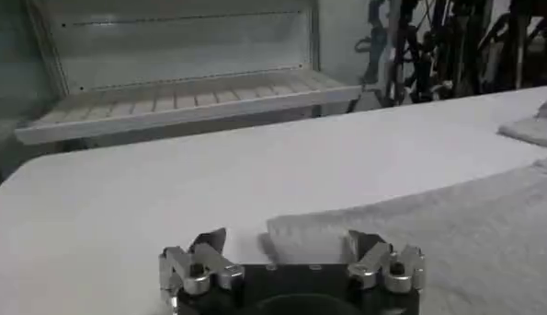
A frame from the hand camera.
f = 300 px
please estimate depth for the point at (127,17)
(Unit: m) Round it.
0.99

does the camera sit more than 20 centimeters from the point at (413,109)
yes

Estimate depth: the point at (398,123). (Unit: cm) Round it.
45

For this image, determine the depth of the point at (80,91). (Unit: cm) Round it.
102

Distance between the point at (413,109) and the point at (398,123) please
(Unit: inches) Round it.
3

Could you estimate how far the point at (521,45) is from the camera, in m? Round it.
1.17

